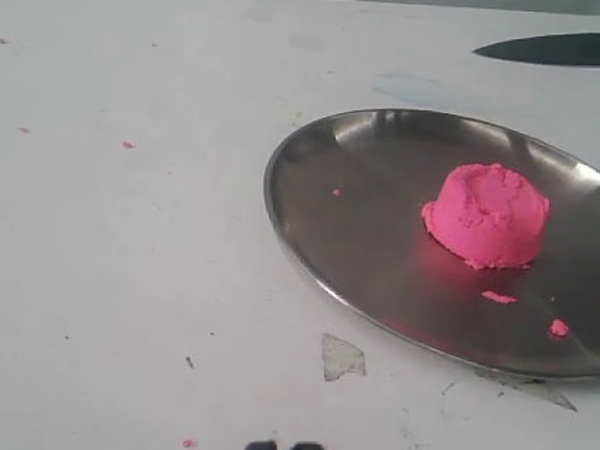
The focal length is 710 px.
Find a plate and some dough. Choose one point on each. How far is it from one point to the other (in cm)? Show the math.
Plate: pixel (320, 228), depth: about 41.3 cm
Dough: pixel (484, 212), depth: about 41.0 cm
Gap in the image plane: about 9.4 cm
Depth gap = 41.3 - 41.0 = 0.3 cm
Total distance = sqrt(gap in the image plane^2 + depth gap^2) = sqrt(9.4^2 + 0.3^2) = 9.4 cm
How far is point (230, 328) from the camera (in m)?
0.346
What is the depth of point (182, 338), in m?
0.337
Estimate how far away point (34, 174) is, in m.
0.416
